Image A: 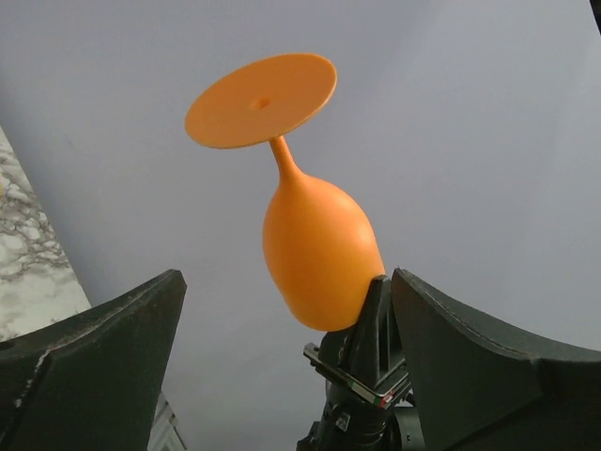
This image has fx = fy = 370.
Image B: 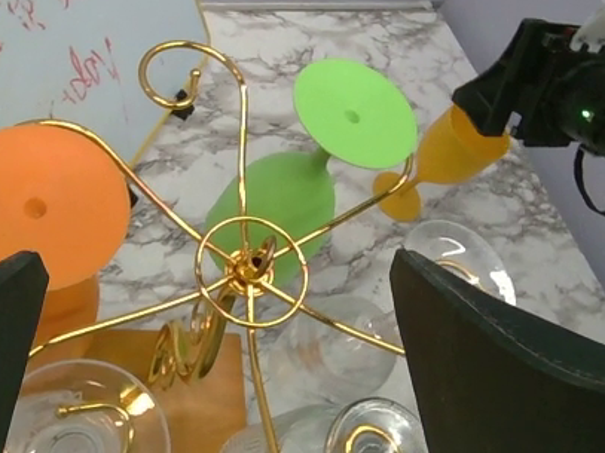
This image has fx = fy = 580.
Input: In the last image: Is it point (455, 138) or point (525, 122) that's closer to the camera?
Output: point (525, 122)
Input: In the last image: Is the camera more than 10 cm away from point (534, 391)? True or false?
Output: false
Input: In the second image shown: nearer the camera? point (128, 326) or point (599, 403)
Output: point (599, 403)
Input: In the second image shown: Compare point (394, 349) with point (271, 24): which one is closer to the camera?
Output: point (394, 349)
